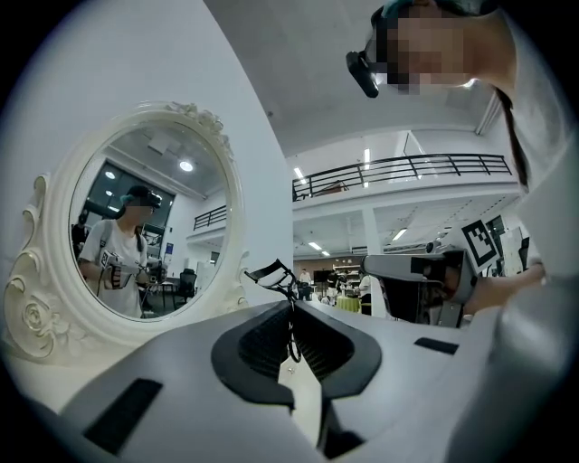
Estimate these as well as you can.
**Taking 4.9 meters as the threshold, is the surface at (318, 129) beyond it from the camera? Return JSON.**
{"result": false}

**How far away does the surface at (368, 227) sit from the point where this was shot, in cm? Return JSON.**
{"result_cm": 247.8}

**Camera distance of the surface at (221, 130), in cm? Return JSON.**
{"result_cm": 40.6}

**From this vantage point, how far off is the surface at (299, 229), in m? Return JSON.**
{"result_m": 3.877}

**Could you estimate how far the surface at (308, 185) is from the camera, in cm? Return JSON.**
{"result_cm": 358.3}

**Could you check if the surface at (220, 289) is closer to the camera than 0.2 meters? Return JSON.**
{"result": false}

